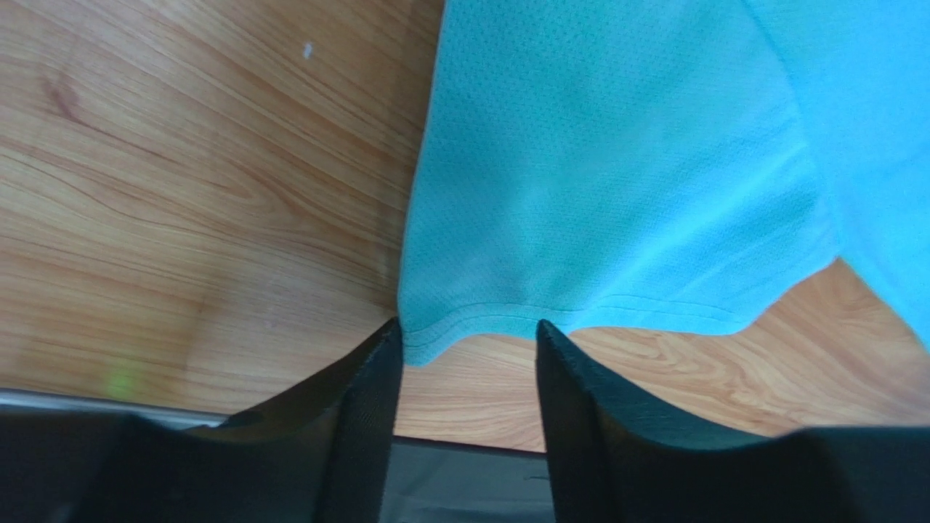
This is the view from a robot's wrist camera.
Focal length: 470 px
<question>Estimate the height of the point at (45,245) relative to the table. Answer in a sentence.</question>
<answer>Its height is 0.000 m.</answer>
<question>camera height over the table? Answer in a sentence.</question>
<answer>The camera is at 0.106 m.</answer>
